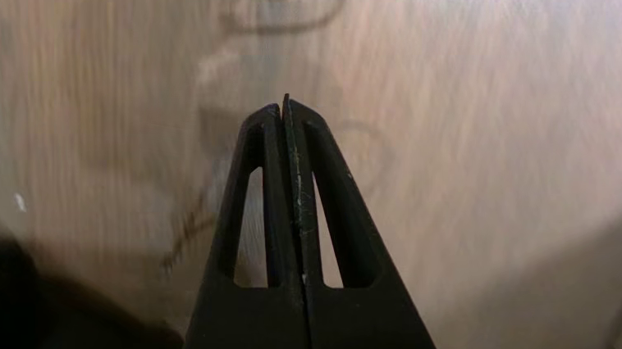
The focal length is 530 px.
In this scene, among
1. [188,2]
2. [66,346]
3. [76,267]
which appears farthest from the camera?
[76,267]

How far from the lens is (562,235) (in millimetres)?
537

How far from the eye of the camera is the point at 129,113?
1.503 feet

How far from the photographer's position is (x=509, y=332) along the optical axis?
601 millimetres

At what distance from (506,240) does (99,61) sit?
16.38 inches

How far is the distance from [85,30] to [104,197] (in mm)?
170

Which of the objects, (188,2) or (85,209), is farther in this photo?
(85,209)

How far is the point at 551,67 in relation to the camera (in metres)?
0.449

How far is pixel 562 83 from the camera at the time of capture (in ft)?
1.496

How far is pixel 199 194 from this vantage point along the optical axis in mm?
502

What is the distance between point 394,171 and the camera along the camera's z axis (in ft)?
1.621

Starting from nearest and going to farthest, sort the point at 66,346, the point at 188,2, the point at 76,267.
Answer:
the point at 188,2 → the point at 66,346 → the point at 76,267

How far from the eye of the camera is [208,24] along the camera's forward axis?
0.419m

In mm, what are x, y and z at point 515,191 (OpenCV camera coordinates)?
(183, 14, 509)

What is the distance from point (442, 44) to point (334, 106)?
0.100 meters

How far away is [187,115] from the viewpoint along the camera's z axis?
46.1cm

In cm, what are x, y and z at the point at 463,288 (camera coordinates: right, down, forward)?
(15.0, 11.5, 56.7)

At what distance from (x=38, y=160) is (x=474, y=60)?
1.338 ft

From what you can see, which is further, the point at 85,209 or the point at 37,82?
the point at 85,209

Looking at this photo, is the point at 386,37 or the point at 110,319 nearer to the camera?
the point at 386,37

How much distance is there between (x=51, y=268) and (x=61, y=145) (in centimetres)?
16.0

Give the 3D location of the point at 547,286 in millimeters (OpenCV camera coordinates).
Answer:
(233, 111, 570)

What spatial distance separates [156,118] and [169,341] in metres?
0.284
